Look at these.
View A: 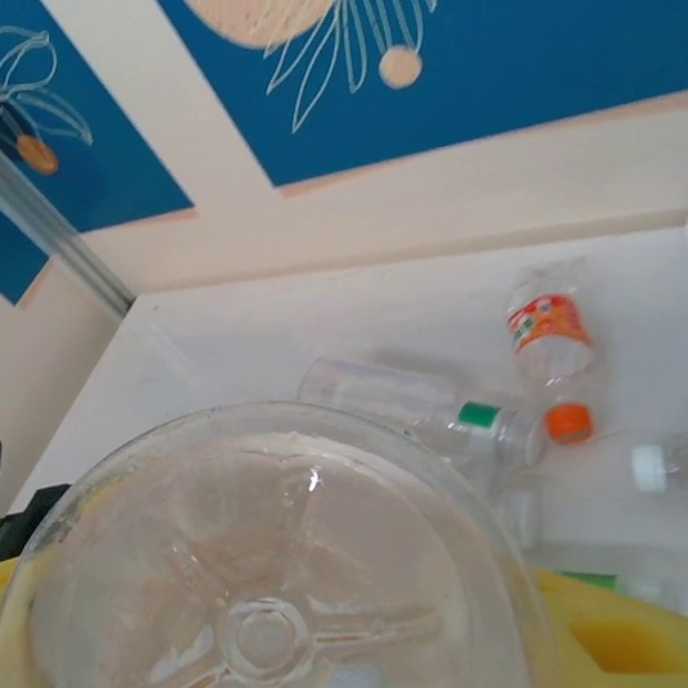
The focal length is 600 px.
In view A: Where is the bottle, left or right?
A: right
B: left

A

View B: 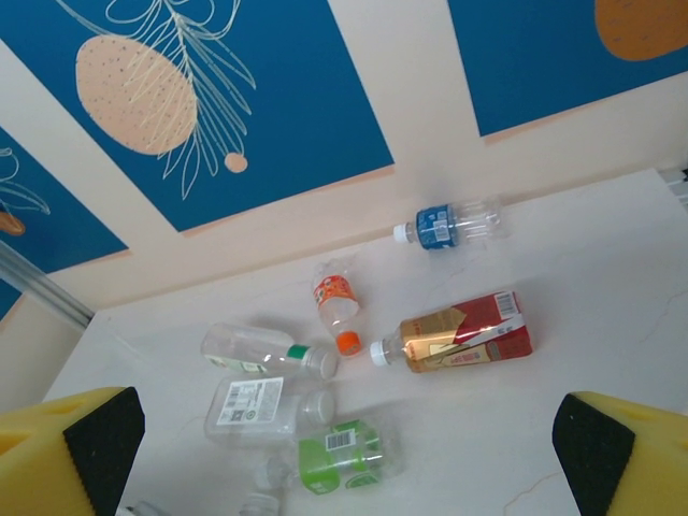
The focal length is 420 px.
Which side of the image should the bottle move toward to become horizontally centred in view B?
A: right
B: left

A

